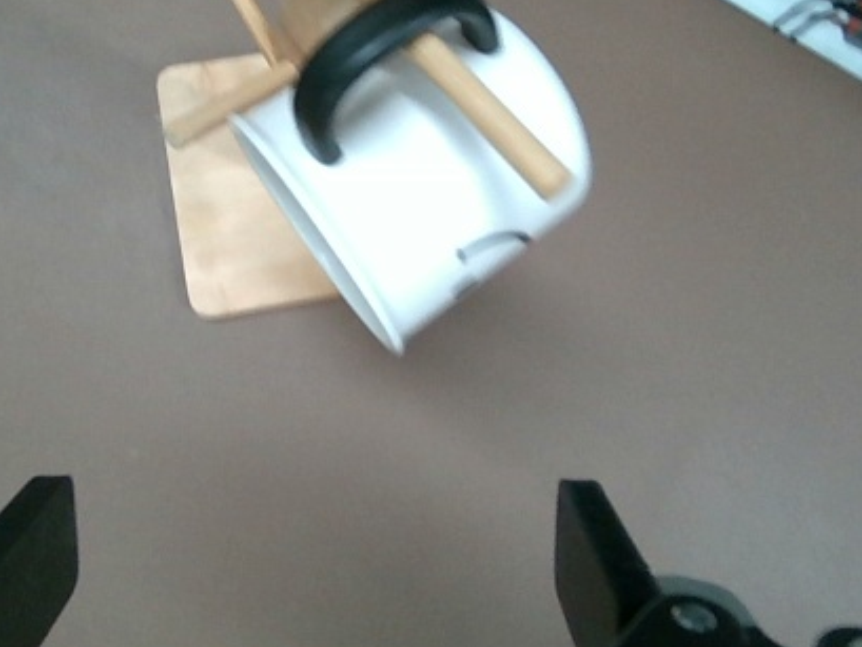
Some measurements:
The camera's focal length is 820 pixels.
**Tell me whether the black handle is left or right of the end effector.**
Right.

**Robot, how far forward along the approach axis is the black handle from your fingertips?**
5.2 centimeters.

